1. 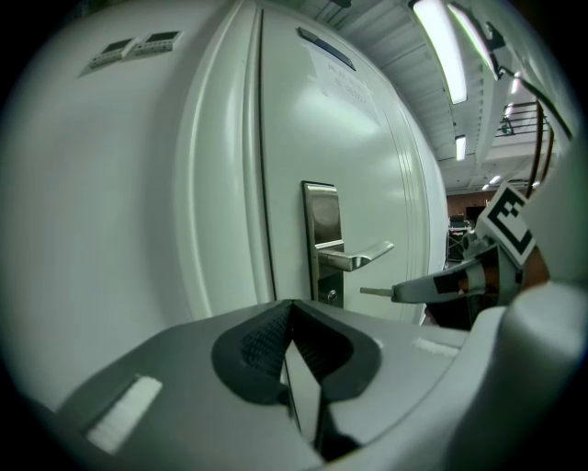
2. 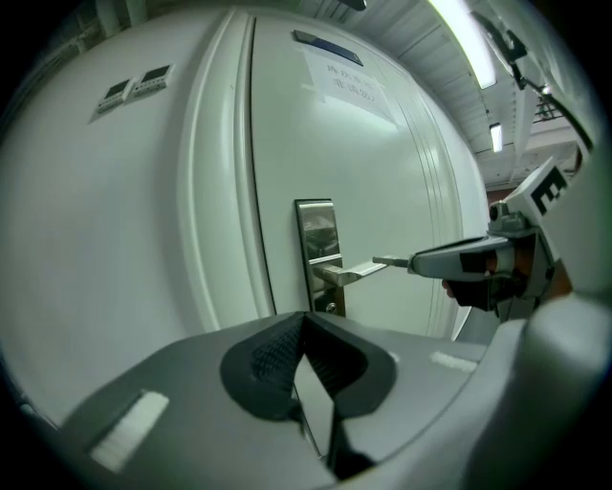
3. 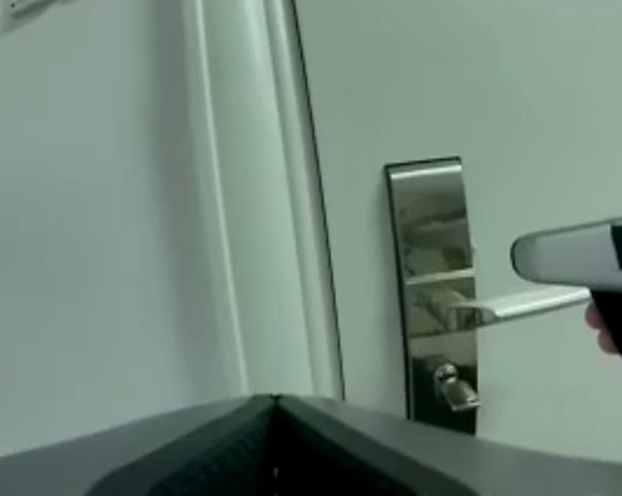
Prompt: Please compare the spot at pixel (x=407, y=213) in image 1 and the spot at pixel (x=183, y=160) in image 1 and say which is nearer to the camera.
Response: The spot at pixel (x=183, y=160) in image 1

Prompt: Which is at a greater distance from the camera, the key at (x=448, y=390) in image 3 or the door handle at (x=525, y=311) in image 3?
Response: The key

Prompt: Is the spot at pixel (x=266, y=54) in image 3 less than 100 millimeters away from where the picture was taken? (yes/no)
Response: No

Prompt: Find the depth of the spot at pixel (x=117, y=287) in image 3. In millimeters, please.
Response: Roughly 322 millimeters

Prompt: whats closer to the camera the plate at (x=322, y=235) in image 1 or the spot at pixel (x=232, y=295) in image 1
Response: The spot at pixel (x=232, y=295) in image 1

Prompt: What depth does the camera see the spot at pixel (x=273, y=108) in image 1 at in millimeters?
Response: Roughly 173 millimeters

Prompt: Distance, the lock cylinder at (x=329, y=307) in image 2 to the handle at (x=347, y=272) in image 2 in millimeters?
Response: Roughly 85 millimeters

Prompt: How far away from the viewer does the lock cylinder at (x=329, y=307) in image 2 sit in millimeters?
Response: Roughly 237 millimeters

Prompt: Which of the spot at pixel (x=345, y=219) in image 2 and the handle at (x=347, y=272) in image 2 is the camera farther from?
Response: The spot at pixel (x=345, y=219) in image 2

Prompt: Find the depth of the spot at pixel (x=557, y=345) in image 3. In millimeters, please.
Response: Roughly 297 millimeters

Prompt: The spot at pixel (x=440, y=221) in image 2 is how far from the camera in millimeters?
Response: Roughly 440 millimeters

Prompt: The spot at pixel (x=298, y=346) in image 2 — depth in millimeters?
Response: Roughly 95 millimeters

